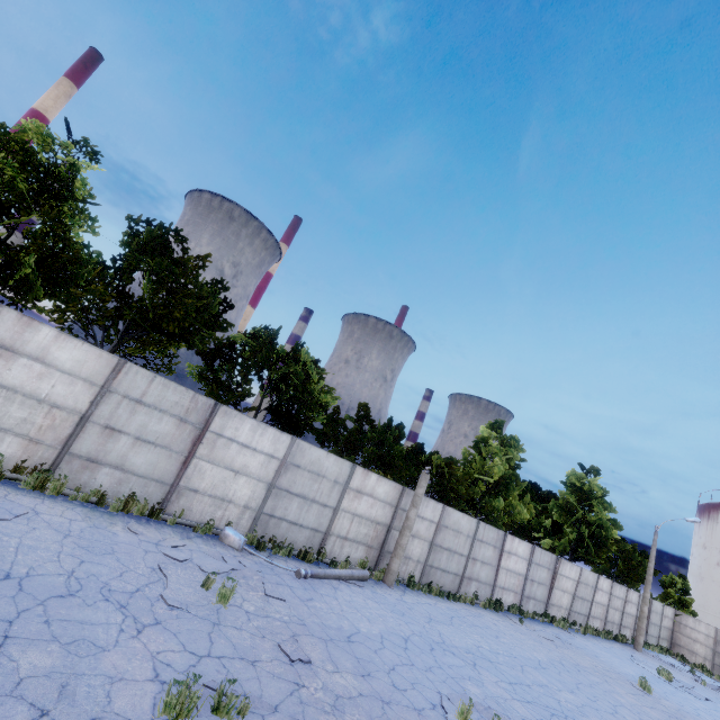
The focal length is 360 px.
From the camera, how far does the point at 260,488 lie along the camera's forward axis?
1268 cm

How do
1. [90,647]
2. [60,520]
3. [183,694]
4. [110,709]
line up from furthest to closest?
1. [60,520]
2. [90,647]
3. [183,694]
4. [110,709]

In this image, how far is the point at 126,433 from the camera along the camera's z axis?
416 inches

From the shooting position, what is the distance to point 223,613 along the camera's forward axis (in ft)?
23.5

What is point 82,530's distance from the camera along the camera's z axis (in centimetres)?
799

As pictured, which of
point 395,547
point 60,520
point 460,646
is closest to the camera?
point 60,520

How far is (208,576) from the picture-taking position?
7.74 meters

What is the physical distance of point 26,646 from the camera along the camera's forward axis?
4.48m

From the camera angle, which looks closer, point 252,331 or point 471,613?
point 471,613

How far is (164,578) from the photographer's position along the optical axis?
24.6 feet

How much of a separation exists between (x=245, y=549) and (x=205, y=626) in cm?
451

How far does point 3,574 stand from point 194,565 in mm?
3828

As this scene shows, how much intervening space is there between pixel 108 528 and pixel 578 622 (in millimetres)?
29598

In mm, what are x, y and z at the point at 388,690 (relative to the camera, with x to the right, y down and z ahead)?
(561, 6453, 7035)

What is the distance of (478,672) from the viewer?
9.80 metres

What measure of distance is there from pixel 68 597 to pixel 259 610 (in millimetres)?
3715

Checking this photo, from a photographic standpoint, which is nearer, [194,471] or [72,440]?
[72,440]

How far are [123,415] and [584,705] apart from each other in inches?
637

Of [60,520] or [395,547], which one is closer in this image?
[60,520]

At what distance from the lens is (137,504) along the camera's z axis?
406 inches

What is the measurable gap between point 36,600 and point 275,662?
3.87 metres

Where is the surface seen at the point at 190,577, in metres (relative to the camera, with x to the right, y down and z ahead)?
(-3.70, 4.75, 7.86)

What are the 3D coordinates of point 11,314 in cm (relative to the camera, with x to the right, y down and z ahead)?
(-894, -117, 924)
